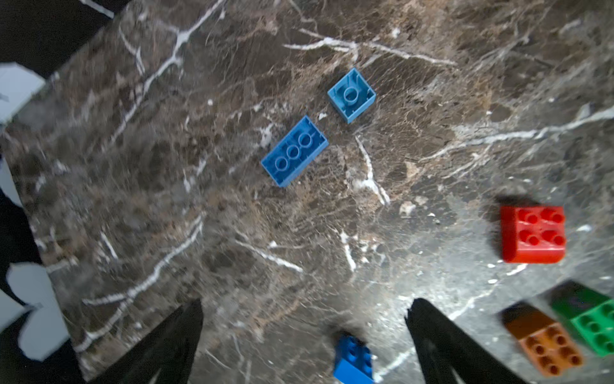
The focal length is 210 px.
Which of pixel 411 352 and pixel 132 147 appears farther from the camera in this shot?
pixel 132 147

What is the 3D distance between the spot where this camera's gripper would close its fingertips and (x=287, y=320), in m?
0.171

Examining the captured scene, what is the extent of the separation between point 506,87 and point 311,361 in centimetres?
31.4

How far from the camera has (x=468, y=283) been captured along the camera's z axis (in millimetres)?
200

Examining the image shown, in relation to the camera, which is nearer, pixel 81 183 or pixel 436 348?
pixel 436 348

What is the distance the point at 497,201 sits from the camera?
0.193m

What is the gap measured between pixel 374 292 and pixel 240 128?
0.222 m

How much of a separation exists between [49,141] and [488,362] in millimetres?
514

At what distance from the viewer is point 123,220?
291 millimetres

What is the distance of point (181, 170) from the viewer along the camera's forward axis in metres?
0.268

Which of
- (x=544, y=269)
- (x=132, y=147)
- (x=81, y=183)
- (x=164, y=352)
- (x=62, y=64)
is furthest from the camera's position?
(x=62, y=64)

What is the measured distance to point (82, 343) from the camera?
31.2cm

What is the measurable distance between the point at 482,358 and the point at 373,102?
7.85 inches

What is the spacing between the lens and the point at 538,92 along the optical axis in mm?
185

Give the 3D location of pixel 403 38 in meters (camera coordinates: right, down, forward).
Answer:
(0.099, -0.134, 0.208)

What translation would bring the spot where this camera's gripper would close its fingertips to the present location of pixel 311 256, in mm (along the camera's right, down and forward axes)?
(10, 21, 138)

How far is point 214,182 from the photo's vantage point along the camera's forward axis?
0.258m

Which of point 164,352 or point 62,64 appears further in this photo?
point 62,64

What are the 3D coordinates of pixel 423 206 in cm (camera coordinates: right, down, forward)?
(11.7, 1.9, 20.7)

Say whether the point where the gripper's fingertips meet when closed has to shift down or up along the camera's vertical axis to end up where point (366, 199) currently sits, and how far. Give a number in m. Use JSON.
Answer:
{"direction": "up", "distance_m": 0.038}

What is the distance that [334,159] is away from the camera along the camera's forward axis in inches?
8.89

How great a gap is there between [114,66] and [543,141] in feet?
1.599

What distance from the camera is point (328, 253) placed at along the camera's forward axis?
0.229m

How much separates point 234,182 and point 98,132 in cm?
21.9

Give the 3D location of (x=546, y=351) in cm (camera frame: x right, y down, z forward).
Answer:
(19.4, 12.3, 17.1)

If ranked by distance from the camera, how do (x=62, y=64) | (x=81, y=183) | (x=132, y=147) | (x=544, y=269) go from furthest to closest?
(x=62, y=64) → (x=81, y=183) → (x=132, y=147) → (x=544, y=269)

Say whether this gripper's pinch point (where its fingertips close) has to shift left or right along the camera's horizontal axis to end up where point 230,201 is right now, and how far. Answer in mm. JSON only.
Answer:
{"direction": "left", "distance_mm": 84}
